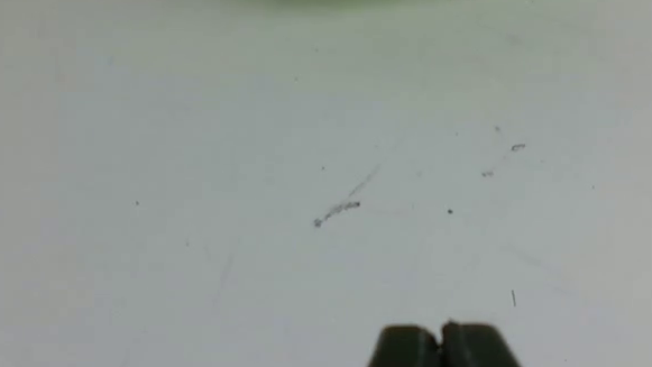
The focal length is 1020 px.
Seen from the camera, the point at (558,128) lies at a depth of 329 millimetres.
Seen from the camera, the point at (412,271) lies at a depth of 329 millimetres.
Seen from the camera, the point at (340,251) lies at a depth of 337 millimetres.
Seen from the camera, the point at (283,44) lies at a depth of 364 millimetres.
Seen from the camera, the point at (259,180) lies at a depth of 352 millimetres.
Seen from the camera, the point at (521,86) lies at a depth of 337 millimetres.
